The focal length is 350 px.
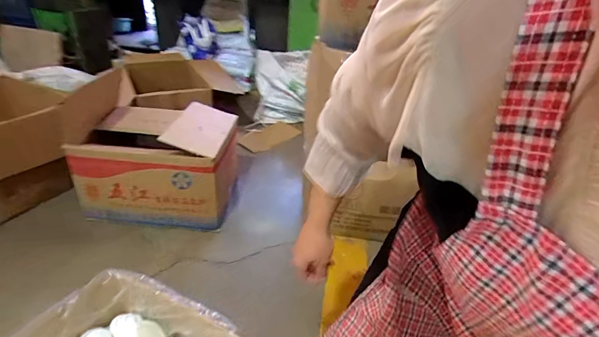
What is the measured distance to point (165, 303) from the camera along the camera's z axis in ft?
2.522

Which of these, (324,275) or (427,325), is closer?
(427,325)

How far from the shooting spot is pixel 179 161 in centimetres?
125.3

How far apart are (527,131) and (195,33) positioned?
249.7cm

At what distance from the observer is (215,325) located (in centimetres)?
73.2

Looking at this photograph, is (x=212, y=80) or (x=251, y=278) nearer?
(x=251, y=278)

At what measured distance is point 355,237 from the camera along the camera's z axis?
1.441 meters

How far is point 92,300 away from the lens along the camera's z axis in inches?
30.57

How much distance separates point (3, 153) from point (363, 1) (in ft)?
4.361

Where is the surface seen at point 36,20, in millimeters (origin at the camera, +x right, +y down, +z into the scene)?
(-1545, -871, 2034)

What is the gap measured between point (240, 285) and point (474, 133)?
1.226 meters

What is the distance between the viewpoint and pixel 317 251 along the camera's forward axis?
562 mm

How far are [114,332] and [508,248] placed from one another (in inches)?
35.24

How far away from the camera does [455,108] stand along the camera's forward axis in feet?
0.662

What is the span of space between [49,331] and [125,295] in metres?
0.158

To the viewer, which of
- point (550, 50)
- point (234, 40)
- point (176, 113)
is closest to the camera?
point (550, 50)

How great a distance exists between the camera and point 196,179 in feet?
4.220

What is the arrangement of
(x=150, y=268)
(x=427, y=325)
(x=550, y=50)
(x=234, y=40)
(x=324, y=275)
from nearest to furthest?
1. (x=550, y=50)
2. (x=427, y=325)
3. (x=324, y=275)
4. (x=150, y=268)
5. (x=234, y=40)

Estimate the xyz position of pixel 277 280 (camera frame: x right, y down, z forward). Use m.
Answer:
(-0.084, 0.431, 1.333)

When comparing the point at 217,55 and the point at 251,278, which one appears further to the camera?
the point at 217,55

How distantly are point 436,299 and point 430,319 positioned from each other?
0.033 metres

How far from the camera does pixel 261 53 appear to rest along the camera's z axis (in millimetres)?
2482

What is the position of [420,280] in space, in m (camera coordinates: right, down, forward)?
(0.177, 0.164, 0.506)
